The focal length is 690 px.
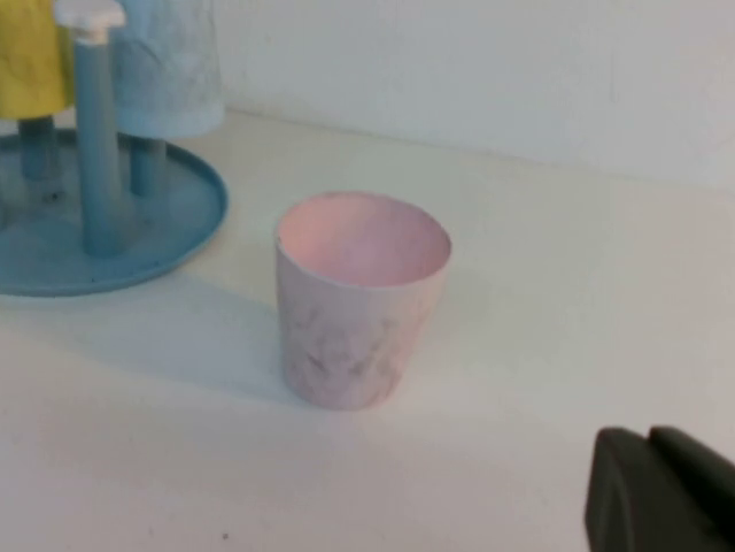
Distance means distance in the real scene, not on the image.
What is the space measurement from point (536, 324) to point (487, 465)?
0.110 metres

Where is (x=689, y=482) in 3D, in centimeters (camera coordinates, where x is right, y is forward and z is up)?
(4.5, 9.5, -2.7)

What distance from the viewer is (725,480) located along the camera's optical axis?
9.4 centimetres

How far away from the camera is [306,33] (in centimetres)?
52.0

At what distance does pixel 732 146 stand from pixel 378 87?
28.0cm

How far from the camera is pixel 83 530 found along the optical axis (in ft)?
0.805

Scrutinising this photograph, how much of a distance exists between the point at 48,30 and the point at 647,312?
0.364 m

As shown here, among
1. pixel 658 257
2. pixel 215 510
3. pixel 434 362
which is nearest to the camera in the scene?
pixel 215 510

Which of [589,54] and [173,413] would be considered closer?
[173,413]

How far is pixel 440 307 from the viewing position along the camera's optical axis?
0.383 meters

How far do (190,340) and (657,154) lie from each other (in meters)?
0.409

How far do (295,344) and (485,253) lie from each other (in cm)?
17.6

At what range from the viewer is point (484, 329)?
0.374 meters

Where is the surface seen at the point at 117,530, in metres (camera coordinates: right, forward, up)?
(-0.085, 0.248, -0.088)

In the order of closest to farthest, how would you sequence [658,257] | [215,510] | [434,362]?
[215,510]
[434,362]
[658,257]

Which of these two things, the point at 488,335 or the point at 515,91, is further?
the point at 515,91

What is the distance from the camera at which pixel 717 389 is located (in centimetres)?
37.2

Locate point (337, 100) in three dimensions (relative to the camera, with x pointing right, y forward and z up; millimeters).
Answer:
(-16, 545, 144)

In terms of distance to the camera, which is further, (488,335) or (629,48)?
(629,48)

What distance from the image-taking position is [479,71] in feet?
1.727

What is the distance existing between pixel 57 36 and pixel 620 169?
1.379 feet

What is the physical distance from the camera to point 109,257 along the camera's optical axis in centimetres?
36.9

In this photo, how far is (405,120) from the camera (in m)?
0.552
